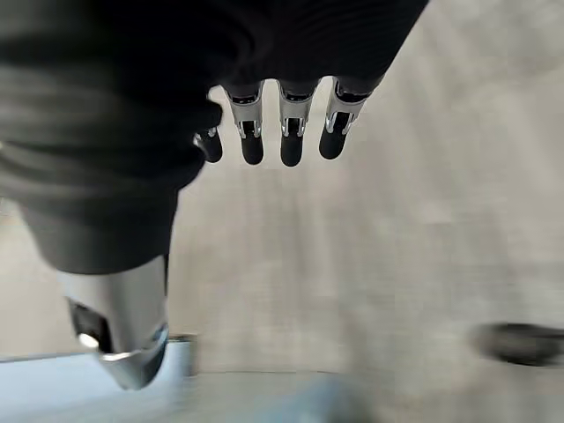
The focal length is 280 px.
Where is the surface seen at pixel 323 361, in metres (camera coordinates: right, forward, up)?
(0.143, 0.718, -0.353)

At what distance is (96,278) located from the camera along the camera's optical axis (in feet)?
0.212

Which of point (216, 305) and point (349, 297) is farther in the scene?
point (216, 305)

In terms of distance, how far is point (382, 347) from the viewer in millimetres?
645

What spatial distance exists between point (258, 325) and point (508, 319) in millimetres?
609

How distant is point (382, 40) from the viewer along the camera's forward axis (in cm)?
7.6

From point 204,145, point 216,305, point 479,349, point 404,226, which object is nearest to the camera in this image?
point 204,145

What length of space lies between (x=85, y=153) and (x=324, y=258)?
0.765 meters

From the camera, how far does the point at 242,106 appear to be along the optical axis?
127 mm

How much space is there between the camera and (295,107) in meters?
0.143

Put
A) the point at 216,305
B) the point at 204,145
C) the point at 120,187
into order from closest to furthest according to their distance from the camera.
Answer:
the point at 120,187, the point at 204,145, the point at 216,305

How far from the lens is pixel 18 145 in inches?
1.93

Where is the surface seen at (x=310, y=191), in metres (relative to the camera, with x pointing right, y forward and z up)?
(0.131, 0.865, 0.104)

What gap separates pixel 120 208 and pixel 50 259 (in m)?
0.022

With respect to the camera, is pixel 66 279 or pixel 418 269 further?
pixel 418 269

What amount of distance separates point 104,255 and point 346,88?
0.103 m

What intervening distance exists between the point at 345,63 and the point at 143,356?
106 millimetres

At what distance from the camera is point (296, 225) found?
0.867m

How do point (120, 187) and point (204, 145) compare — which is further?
point (204, 145)

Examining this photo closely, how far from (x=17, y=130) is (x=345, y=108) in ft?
0.427

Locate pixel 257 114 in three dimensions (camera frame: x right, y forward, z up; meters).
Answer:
(-0.006, 0.143, 0.057)

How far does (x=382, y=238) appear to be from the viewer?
69.9 centimetres

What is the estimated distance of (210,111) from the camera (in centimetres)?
6.6
